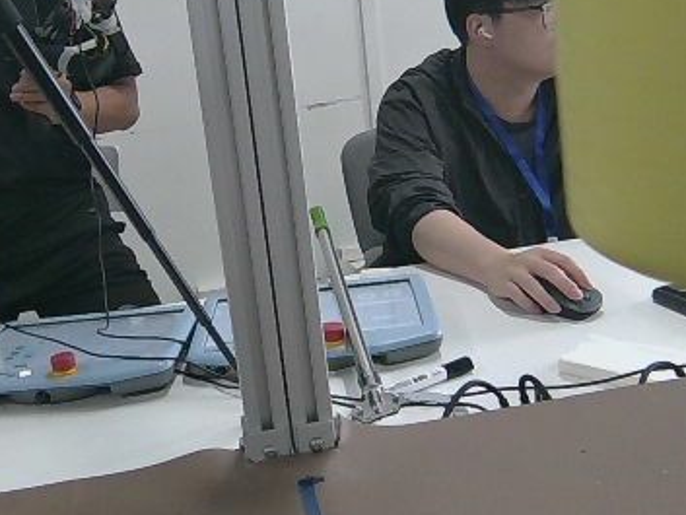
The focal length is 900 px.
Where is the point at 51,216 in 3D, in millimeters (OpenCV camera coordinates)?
(-495, -69, 1492)

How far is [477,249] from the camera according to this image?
1.28 meters

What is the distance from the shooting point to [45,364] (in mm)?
1068

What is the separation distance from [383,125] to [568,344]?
2.156 feet

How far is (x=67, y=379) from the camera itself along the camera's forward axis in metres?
1.01

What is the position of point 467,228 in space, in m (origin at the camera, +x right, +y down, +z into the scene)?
(0.179, -0.043, 1.352)

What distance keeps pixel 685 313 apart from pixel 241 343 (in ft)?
2.24

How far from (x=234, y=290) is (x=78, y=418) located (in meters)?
0.47

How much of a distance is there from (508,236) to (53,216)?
0.79 m

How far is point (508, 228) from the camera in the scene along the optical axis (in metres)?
1.61

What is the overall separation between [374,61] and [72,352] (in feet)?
5.67

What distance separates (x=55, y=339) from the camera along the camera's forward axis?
3.740 ft

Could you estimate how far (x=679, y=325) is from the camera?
1.08m

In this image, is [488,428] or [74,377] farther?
[74,377]

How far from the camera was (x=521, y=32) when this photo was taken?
151.1 cm

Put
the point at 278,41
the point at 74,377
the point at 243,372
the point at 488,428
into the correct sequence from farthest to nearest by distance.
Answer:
the point at 74,377
the point at 488,428
the point at 243,372
the point at 278,41

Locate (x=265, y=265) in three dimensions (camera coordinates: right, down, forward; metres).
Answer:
(-0.052, 0.005, 0.602)

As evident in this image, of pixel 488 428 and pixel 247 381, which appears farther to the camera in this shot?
pixel 488 428

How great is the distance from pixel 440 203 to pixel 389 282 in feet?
0.80

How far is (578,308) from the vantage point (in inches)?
44.26

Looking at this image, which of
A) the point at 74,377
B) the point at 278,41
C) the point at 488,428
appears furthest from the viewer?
the point at 74,377

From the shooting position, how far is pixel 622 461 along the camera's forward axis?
614mm

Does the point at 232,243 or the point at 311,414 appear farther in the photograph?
the point at 311,414
